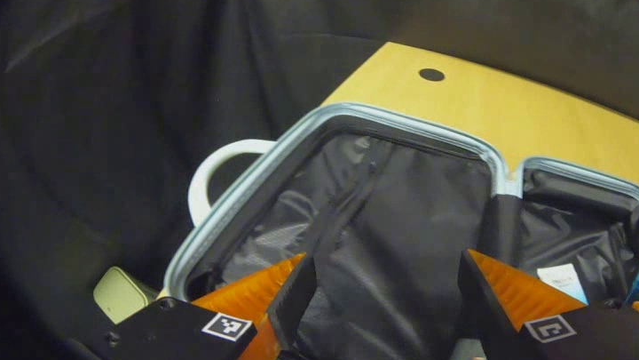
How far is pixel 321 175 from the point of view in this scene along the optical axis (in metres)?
0.30

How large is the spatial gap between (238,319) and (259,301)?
0.80 inches

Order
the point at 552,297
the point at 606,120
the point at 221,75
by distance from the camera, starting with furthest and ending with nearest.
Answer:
the point at 221,75 → the point at 606,120 → the point at 552,297

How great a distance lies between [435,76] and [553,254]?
0.45 meters

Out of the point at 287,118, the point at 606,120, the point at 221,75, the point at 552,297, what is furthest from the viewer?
the point at 287,118

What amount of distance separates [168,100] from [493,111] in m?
0.72

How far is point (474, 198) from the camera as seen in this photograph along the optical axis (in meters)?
0.26

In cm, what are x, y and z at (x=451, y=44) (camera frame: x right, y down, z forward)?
(28.7, -34.7, 52.3)

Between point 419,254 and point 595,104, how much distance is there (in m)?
0.65

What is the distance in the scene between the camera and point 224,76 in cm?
69.9

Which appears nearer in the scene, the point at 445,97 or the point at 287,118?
the point at 445,97

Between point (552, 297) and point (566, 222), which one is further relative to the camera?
point (566, 222)

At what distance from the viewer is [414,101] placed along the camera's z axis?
45.1 centimetres

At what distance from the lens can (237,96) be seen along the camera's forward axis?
768 millimetres

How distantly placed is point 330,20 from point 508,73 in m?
0.47

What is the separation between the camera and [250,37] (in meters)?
0.68

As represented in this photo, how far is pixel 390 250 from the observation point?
24.1 centimetres

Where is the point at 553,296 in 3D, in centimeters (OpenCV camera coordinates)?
(8.3, 5.7, 7.3)

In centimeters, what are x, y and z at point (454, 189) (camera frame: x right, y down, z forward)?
(13.7, 1.4, 26.8)

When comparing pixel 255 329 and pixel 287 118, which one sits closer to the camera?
pixel 255 329

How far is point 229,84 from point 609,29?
37.62 inches

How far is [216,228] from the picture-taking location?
0.765 feet

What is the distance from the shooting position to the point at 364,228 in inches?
10.14
